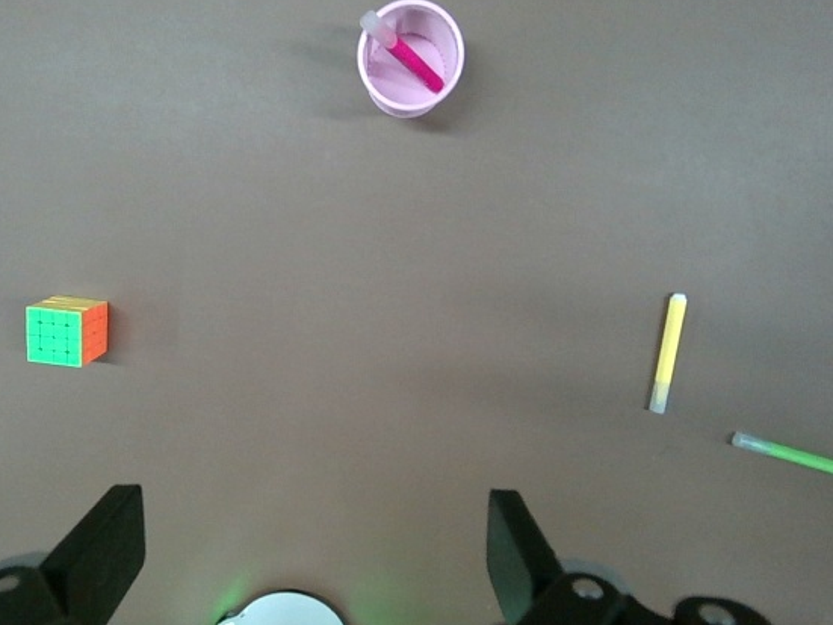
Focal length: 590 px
> Estimate how far the pink marker sits to the left or right of the gripper tips.
2.4 cm right.
> Looking down the gripper's axis, how far ahead of the tips is the pink marker?
34.1 cm.
> How much up-down offset separates the pink marker from the TCP's approach line in the tool frame?
26.3 cm up.
